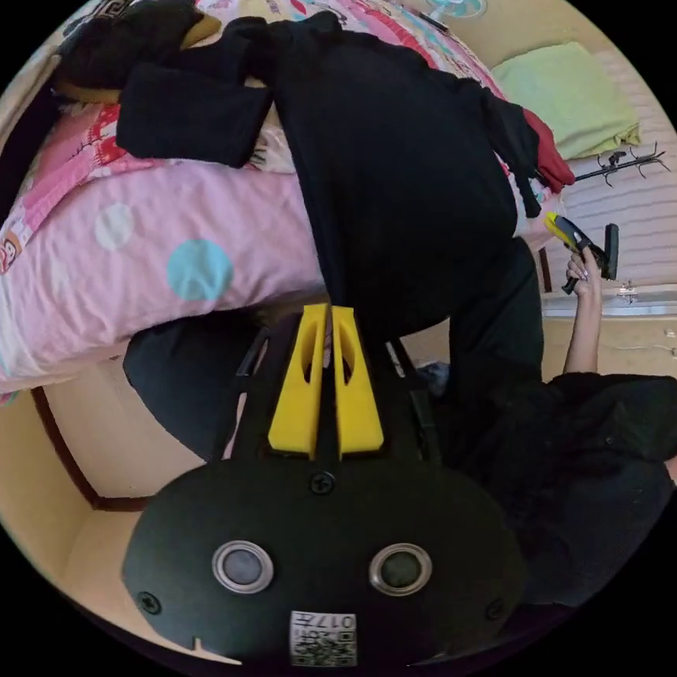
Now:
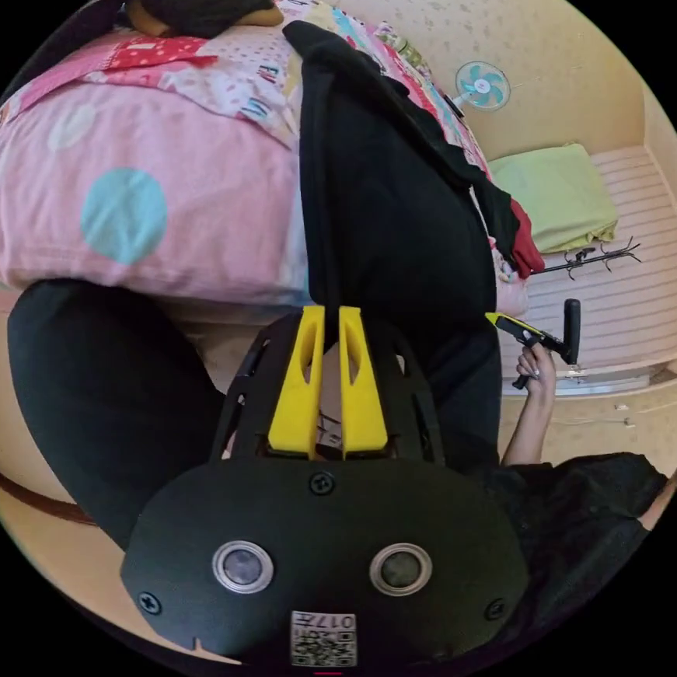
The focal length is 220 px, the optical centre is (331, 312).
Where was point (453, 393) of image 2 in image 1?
[494, 322]
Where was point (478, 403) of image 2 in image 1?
[518, 329]
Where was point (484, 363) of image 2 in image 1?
[521, 289]
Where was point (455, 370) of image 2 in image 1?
[493, 299]
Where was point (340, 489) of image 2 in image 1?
on the gripper
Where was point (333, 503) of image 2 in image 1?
on the gripper
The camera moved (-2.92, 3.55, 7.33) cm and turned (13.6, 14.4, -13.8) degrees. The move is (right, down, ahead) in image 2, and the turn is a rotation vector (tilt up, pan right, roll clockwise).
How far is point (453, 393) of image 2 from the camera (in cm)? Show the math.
Same point in image 1: (494, 322)
Lens distortion: too large to triangulate
Depth by eye: about 44.5 cm
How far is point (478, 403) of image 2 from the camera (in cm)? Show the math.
Same point in image 1: (518, 329)
Lens distortion: too large to triangulate
Depth by eye: about 41.7 cm
